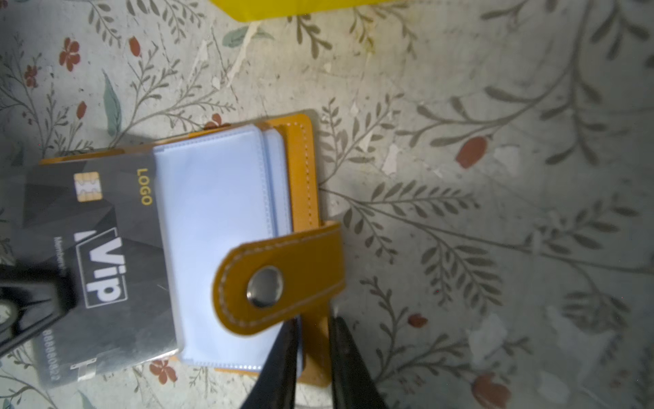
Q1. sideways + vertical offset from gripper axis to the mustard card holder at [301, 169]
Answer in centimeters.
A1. left: 0.5 centimeters, up: 5.7 centimeters

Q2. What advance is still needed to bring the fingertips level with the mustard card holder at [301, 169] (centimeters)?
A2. approx. 2.5 centimeters

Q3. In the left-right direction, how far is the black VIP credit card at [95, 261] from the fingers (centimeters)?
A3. left: 9.4 centimeters

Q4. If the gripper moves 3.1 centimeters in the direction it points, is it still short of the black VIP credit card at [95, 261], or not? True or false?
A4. false

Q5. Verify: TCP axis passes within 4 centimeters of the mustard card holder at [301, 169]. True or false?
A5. false

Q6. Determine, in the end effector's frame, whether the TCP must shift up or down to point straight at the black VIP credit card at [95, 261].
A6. up

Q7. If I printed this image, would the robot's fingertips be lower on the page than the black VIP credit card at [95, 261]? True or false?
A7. true

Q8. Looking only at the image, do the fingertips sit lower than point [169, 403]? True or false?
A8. false

